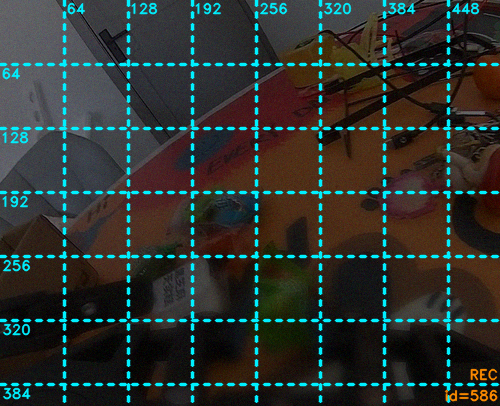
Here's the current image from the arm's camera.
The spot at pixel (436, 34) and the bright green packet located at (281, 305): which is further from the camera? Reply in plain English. Of the spot at pixel (436, 34) and the bright green packet located at (281, 305), the one farther from the camera is the spot at pixel (436, 34).
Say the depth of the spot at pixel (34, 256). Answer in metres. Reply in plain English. The spot at pixel (34, 256) appears at a camera distance of 0.270m.
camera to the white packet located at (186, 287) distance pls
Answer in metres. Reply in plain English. Looking through the camera, the white packet located at (186, 287) is about 0.203m away.
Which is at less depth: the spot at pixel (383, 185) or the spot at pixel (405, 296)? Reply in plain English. For the spot at pixel (383, 185) versus the spot at pixel (405, 296), closer to the camera is the spot at pixel (405, 296).
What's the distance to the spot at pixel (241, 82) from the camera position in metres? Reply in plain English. The scene depth at the spot at pixel (241, 82) is 1.930m.
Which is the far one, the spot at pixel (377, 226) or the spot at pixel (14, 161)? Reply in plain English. In terms of distance to the camera, between the spot at pixel (377, 226) and the spot at pixel (14, 161) the larger belongs to the spot at pixel (14, 161).
